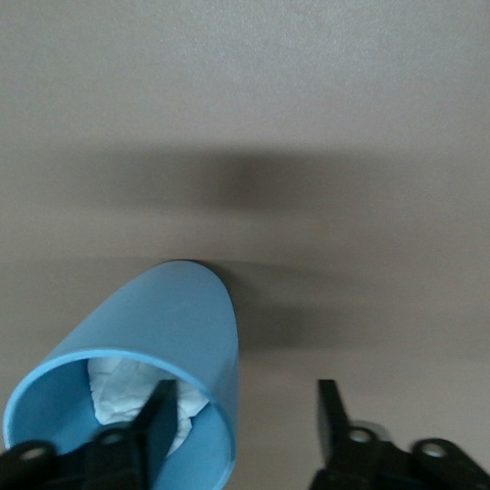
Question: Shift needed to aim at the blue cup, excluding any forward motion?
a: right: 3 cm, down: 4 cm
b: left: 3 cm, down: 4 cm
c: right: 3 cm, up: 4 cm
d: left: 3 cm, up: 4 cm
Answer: d

